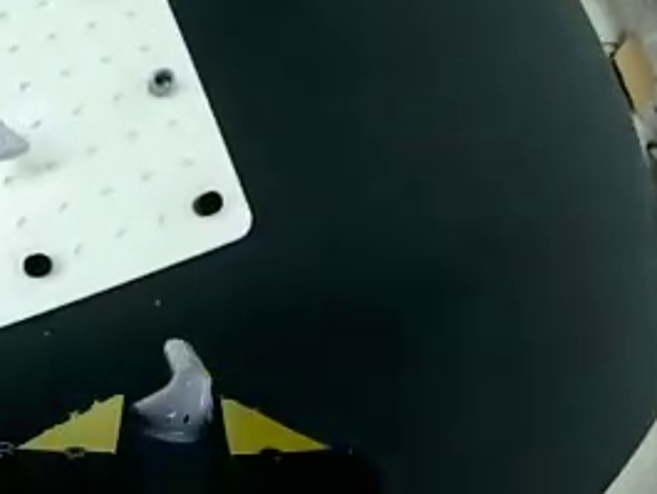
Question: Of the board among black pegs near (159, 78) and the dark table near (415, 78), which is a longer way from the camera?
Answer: I think the dark table.

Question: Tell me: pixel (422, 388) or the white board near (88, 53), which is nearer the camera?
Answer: The white board near (88, 53), I think.

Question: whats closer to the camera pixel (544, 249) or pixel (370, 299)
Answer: Pixel (370, 299) is closest.

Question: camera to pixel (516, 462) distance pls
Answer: Roughly 0.340 m.

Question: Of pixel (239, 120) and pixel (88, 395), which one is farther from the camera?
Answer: My answer is pixel (239, 120).

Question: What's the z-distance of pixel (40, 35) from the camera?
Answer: 0.201 m from the camera.

